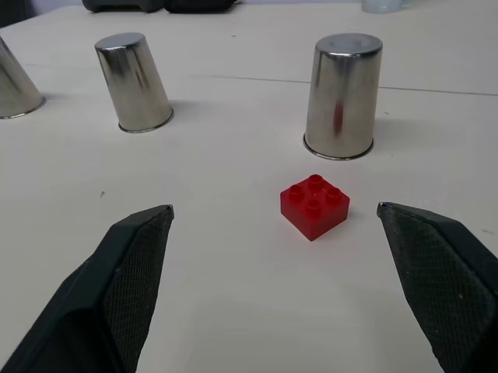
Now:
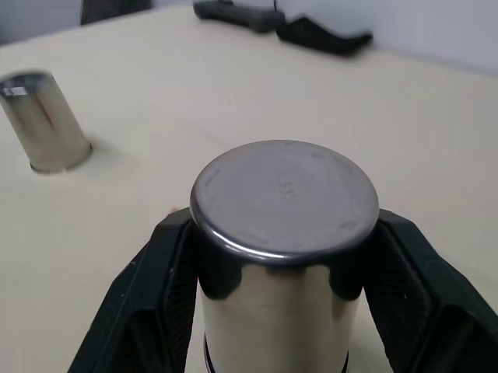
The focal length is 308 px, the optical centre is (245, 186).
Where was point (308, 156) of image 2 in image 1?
moved
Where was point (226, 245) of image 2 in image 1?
moved
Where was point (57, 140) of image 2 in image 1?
[13, 87]
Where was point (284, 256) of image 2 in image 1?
moved
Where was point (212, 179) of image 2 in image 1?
moved
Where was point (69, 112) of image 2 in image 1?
[17, 64]
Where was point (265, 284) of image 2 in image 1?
moved
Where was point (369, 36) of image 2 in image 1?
out of view
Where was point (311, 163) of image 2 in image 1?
moved
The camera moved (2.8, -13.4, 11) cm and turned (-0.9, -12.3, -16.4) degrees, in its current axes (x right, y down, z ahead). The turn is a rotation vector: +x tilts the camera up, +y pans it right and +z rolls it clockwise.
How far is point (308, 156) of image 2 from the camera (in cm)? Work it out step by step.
In image 1: it moved, so can't triangulate
Depth by eye: about 9.2 cm
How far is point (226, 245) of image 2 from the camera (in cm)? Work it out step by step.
In image 1: it moved, so can't triangulate
Depth by eye: about 6.7 cm
